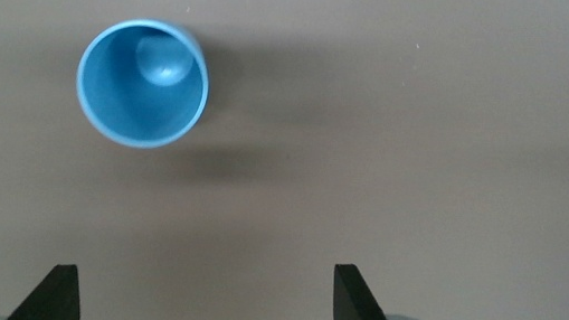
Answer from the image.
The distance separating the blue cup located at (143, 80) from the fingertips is 23.0 cm.
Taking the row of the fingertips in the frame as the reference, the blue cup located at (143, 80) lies above it.
